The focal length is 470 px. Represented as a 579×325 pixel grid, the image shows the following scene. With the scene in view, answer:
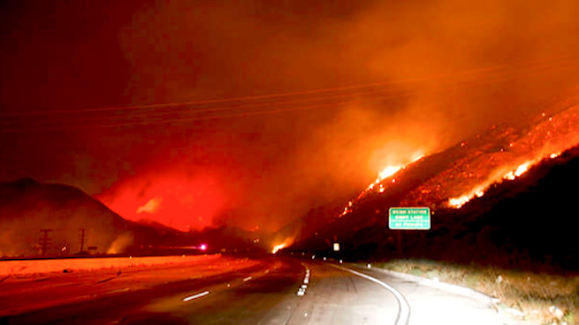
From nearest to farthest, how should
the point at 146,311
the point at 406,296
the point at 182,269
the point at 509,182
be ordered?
1. the point at 146,311
2. the point at 406,296
3. the point at 182,269
4. the point at 509,182

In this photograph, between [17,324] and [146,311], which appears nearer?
[17,324]

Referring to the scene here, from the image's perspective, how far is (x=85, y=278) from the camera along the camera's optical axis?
2736 centimetres

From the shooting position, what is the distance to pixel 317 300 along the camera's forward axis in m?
16.1

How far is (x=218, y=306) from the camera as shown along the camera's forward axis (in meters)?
14.1

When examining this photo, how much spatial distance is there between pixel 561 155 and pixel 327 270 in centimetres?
4984

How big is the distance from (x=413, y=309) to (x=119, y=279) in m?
18.7

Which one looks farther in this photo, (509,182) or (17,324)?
(509,182)

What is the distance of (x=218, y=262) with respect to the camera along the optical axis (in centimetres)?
6169

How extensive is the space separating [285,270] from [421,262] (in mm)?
12350

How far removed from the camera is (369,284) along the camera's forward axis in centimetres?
2483

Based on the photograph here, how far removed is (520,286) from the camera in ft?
61.3

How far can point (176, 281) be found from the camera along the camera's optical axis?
84.7 ft

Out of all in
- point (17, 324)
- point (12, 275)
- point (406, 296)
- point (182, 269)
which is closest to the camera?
point (17, 324)

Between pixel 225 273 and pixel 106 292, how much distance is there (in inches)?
617

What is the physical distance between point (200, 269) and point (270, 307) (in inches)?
1140

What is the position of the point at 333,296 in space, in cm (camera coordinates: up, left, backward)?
(-503, -167, -1781)

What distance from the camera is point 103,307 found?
536 inches

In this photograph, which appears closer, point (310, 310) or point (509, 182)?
point (310, 310)

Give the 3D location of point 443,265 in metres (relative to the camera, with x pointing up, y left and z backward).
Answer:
(-7.90, -11.80, -36.31)

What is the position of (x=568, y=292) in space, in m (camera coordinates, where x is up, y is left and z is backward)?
(-4.43, -9.53, -16.22)

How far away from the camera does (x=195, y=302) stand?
15.4 m

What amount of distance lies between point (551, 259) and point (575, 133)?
5397 cm
